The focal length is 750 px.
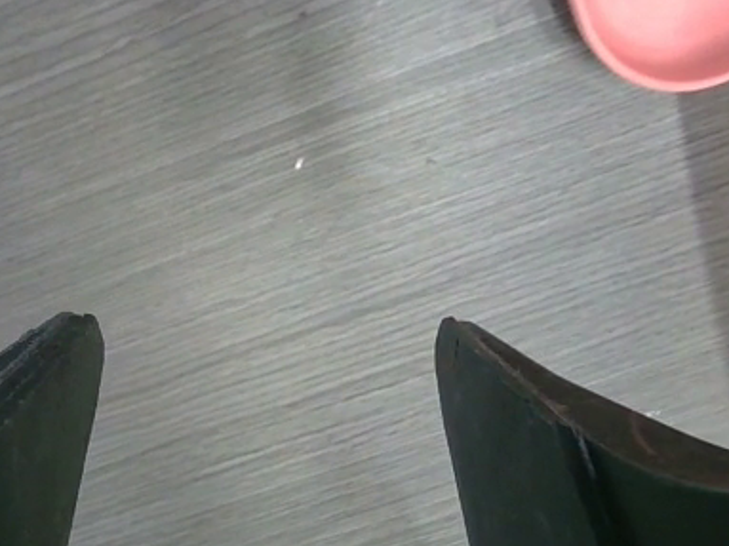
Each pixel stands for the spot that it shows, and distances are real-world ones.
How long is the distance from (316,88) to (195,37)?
38 millimetres

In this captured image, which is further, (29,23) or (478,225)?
(478,225)

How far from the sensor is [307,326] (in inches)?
9.82

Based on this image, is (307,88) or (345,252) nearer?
(307,88)

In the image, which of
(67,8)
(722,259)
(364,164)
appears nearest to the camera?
(67,8)

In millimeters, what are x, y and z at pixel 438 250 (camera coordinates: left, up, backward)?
(-23, 7, -243)

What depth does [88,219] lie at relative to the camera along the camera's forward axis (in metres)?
0.223

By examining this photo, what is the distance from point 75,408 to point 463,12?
0.151 meters

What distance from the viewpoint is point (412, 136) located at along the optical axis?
0.740 ft

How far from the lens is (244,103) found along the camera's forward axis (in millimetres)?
215

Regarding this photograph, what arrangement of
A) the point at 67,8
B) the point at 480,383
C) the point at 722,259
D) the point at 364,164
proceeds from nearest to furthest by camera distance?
the point at 480,383 < the point at 67,8 < the point at 364,164 < the point at 722,259

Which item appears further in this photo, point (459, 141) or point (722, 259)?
point (722, 259)

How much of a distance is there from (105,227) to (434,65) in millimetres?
111

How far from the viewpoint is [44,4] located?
195 millimetres

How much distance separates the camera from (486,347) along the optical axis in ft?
0.413

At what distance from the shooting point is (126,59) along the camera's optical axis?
8.05 inches

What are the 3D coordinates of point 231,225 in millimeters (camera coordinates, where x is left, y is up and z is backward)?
(42, 15, -230)

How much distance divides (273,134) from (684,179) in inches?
5.09

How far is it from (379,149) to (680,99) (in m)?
0.091

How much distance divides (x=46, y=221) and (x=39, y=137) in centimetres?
2.7

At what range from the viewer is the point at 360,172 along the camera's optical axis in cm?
22.8

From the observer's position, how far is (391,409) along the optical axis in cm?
26.8

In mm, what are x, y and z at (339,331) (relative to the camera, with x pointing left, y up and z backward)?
(9, -20, -252)
